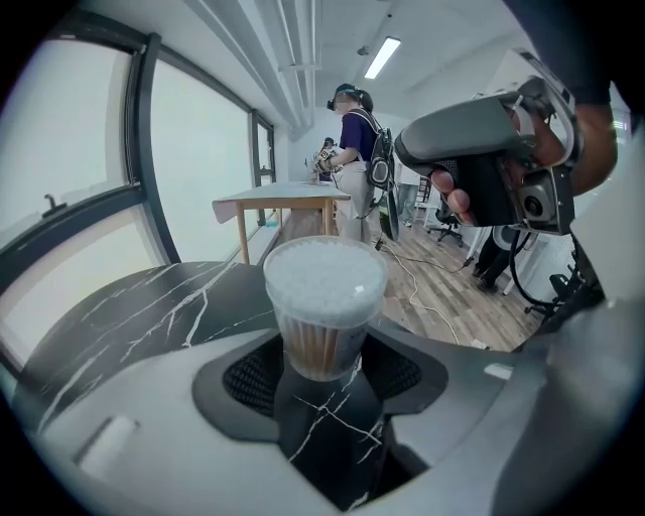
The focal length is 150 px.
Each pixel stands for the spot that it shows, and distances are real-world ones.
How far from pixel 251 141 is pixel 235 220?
115.5 cm

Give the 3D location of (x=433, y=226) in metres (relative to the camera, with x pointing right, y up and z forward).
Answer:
(2.161, 0.528, 2.513)

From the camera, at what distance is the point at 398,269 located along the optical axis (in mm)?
1470

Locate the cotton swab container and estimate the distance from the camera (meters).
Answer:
[323, 332], 0.057 meters

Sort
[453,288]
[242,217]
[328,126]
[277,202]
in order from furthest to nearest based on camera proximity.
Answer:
[328,126], [453,288], [242,217], [277,202]

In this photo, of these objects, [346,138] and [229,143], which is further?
[229,143]

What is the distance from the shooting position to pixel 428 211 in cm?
247.2

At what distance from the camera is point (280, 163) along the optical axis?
8.893ft

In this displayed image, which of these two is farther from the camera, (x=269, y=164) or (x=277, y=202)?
(x=269, y=164)

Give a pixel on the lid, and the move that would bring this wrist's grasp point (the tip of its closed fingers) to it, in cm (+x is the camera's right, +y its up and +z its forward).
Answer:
(325, 269), offset (-0.6, 4.7, -4.5)

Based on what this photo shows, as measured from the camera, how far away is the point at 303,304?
0.173 feet

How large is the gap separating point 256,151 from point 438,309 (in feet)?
9.184

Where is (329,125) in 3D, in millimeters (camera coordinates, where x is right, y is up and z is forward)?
(182, 3089, 3013)

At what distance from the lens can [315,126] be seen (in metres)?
3.016

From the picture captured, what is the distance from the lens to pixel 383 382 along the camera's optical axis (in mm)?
64

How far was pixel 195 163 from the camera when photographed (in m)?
0.845

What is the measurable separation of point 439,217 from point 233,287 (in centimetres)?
291.1

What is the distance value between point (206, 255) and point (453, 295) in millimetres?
2196

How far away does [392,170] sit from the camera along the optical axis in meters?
0.933
